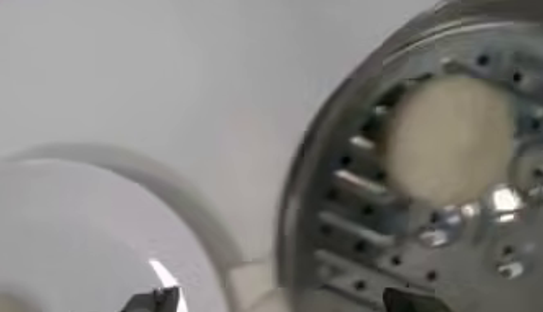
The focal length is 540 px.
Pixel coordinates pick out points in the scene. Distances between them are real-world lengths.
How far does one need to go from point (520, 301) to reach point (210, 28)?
332 mm

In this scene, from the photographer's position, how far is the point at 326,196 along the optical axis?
33.2 centimetres

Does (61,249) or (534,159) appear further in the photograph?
(61,249)

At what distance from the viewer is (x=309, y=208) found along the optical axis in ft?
1.080

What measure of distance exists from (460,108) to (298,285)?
0.142 m

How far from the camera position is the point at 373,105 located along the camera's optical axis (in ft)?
1.096

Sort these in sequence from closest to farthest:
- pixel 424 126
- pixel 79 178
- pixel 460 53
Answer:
1. pixel 424 126
2. pixel 460 53
3. pixel 79 178

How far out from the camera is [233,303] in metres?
0.468

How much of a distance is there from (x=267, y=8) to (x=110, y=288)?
0.938ft

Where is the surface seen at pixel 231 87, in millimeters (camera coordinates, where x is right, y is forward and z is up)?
(-36, 484, 62)

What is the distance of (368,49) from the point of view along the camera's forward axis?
49.4 centimetres

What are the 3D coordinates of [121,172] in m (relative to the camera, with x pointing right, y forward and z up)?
(-0.133, 0.473, -0.015)

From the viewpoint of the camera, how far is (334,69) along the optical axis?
0.491 metres

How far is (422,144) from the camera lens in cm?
30.3

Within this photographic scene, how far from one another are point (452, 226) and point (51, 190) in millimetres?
323

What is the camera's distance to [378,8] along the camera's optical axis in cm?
49.7

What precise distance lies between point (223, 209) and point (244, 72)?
12.5cm

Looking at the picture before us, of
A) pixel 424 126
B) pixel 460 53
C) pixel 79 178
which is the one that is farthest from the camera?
pixel 79 178

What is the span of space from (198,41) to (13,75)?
6.59 inches

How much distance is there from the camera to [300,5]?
1.618 ft

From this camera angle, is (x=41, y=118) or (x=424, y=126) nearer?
(x=424, y=126)

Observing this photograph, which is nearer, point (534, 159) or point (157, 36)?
point (534, 159)

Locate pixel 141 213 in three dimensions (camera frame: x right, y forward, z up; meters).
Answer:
(-0.111, 0.452, -0.049)
